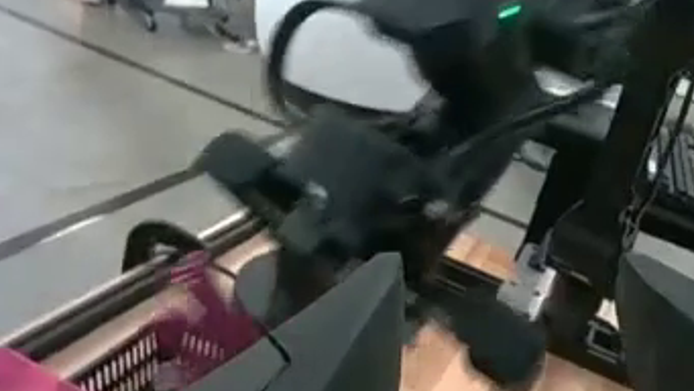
- whether the surface at (139, 245) is farther from the viewer than the surface at (672, 361)
Format: JSON
- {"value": true}
- Guess how far the surface at (572, 324) is from the lens. Use centimeters. A rough figure will do. Format: JSON
- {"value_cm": 77}
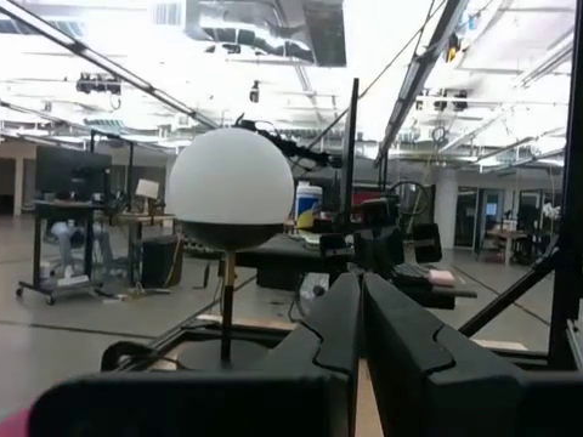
- whether the surface at (17, 123) is farther from the viewer than the surface at (55, 217)
Format: JSON
- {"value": true}
- Guess how far the surface at (509, 193) is from the lens. Use centimeters. A rough figure will do. Format: JSON
- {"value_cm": 513}
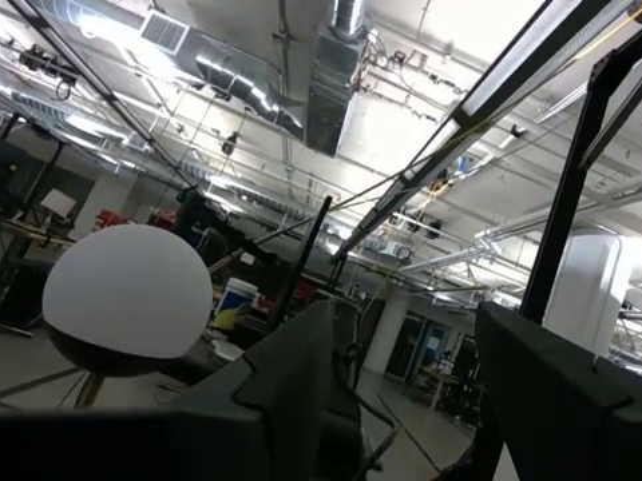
- whether the surface at (463, 51) is farther from the viewer than the surface at (194, 107)
Format: JSON
- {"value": false}
- Guess how far the surface at (308, 27) is from the lens. Use centimeters. A rough figure will do. Format: JSON
- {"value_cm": 303}
